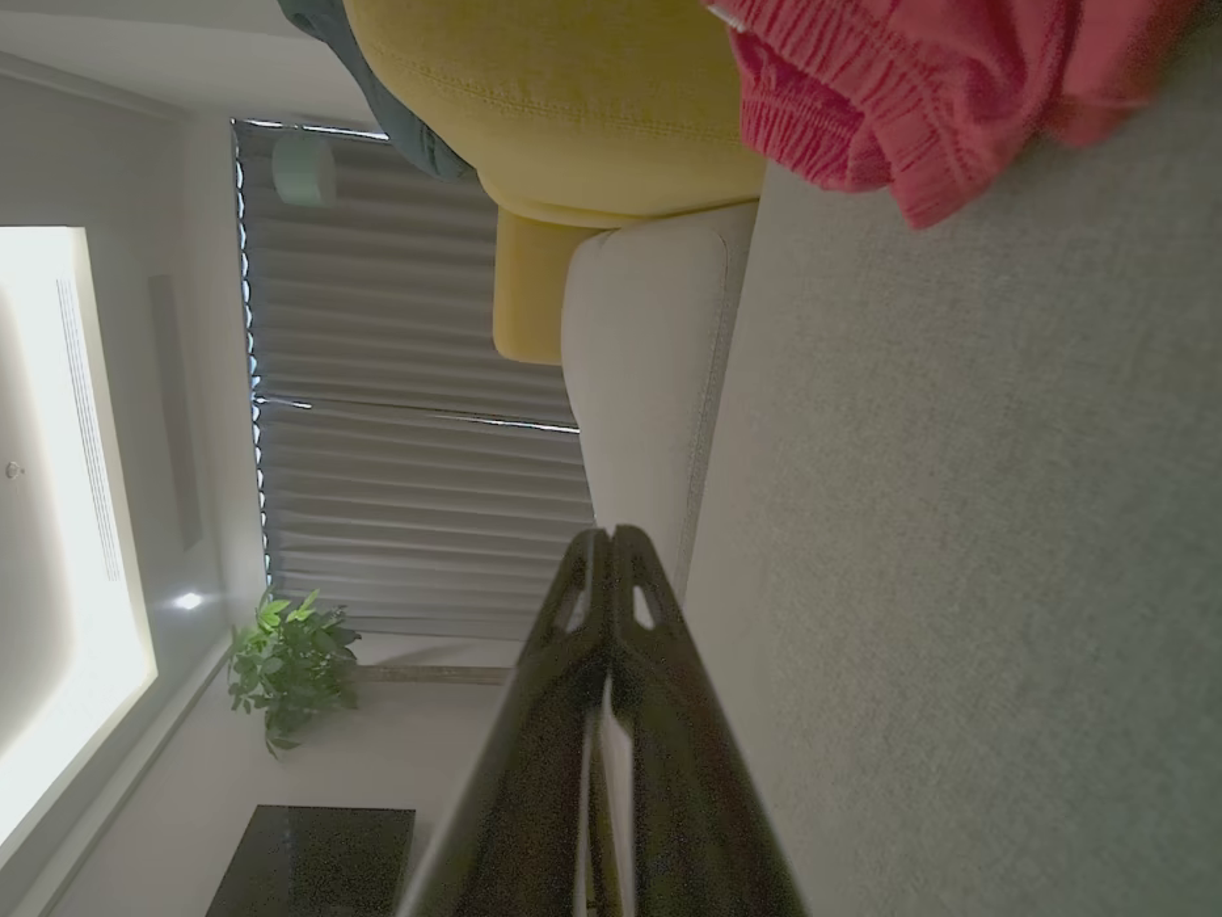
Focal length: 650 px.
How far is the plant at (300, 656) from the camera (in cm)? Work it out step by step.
Actual span ≈ 70.9 cm
Endpoints: (233, 700), (345, 628)
Apparent span = √((345 − 233)² + (700 − 628)²) = 133 px
Distance from the camera = focal length × actual span ÷ apparent span = 650 × 70.9 ÷ 133 = 346.5 cm
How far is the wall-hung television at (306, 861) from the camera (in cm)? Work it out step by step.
Actual span ≈ 71.7 cm
Endpoints: (231, 861), (407, 861)
Apparent span = 407 − 231 = 176 px
Distance from the camera = focal length × actual span ÷ apparent span = 650 × 71.7 ÷ 176 = 264.8 cm
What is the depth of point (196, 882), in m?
2.60
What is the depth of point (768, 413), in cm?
30.7
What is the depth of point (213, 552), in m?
3.96
